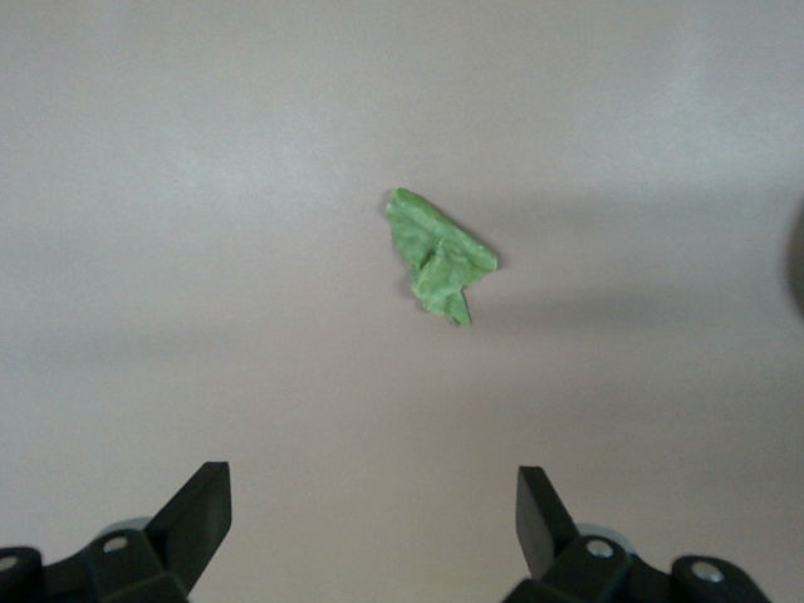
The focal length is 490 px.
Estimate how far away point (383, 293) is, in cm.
47.9
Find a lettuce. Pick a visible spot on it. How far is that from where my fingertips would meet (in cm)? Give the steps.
Where the fingertips would meet: at (375, 490), depth ≈ 16.4 cm
Lettuce: at (436, 259), depth ≈ 45.9 cm
Forward = object depth - fingertip depth = 45.9 - 16.4 = 29.5 cm
Right of the fingertips ≈ 3.9 cm
Down from the fingertips ≈ -10.7 cm
Distance = √(forward² + right² + down²) = √(29.5² + 3.9² + (-10.7)²) = 31.6 cm
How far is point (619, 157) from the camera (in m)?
0.445
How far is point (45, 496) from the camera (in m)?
0.542
